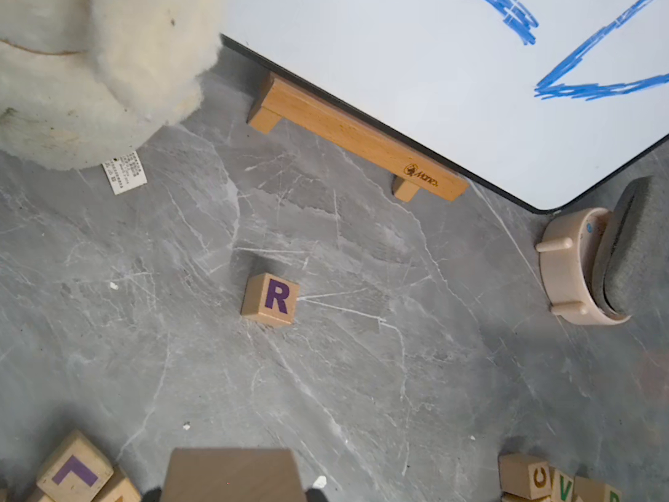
**Question:** what's the real distance pixel (591, 40) to pixel (607, 469)
A rough figure will do.
**Answer:** Approx. 0.45 m.

**Question:** what's the real distance pixel (445, 369) to pixel (386, 44)
A rough figure will do.
**Answer:** Approx. 0.27 m.

**Question:** what's the real distance pixel (652, 381) to pixel (479, 209)
A rough figure will do.
**Answer:** Approx. 0.36 m.

